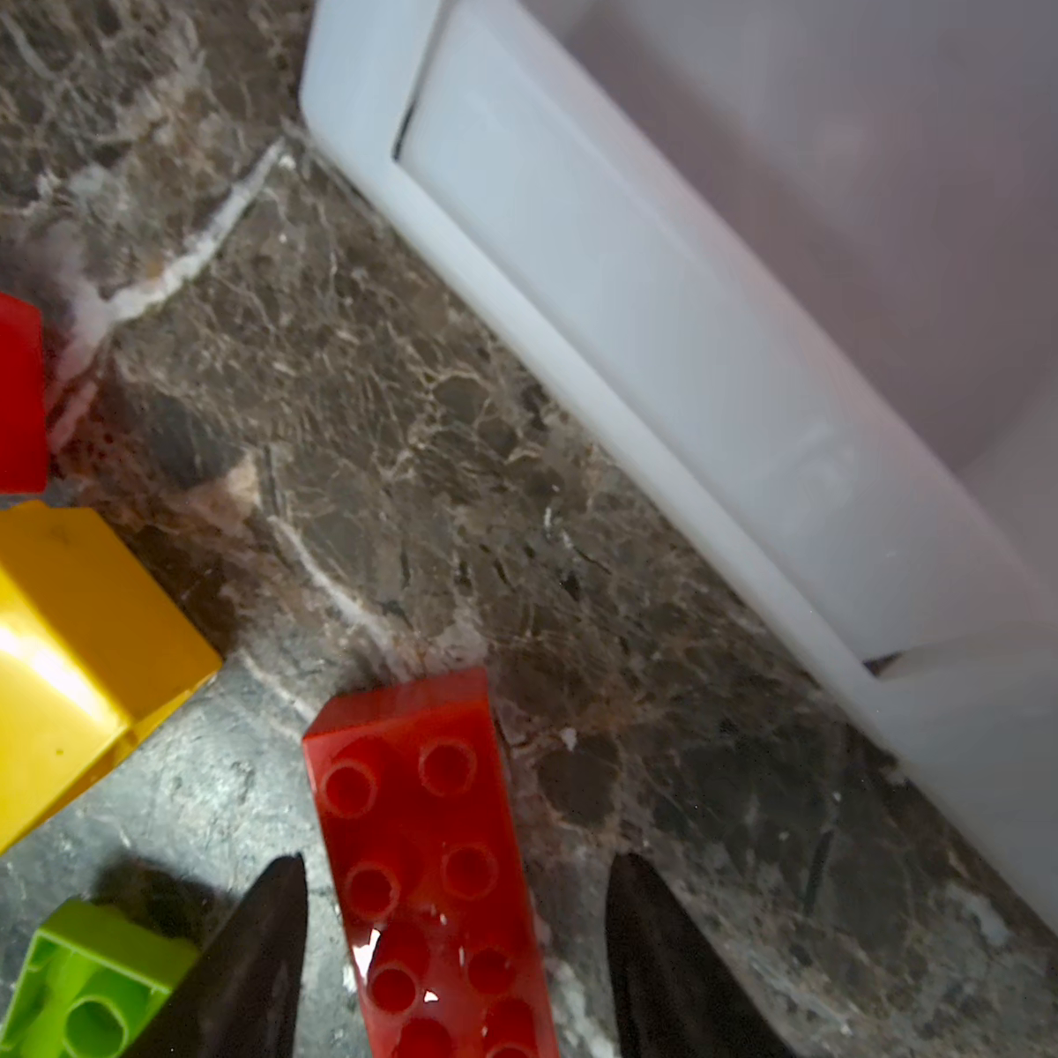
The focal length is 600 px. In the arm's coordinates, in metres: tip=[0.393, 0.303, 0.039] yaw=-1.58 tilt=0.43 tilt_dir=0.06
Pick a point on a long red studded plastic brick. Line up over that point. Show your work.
Long red studded plastic brick: pixel (428, 880)
Where the gripper would land: (454, 879)
Error right in the picture ≈ -0.005 m
Error up in the picture ≈ -0.002 m
Picture right, in the arm's axes = (cos(yaw), sin(yaw)) = (cos(-1.58), sin(-1.58)) = (-0.009, -1.000)
Picture up, in the arm's axes = (-sin(yaw), cos(yaw)) = (1.000, -0.009)
Move = error right · picture right + error up · picture up = -0.005 · (-0.009, -1.000) + (-0.002) · (1.000, -0.009) = (-0.002, 0.005) m
New position = tip + move = (0.393, 0.303) + (-0.002, 0.005) = (0.391, 0.308) m
Length of the move = √((-0.002)² + 0.005²) = 0.005 m
Lined up to begin with (within 0.02 m)? 0.005 < 0.02, so yes
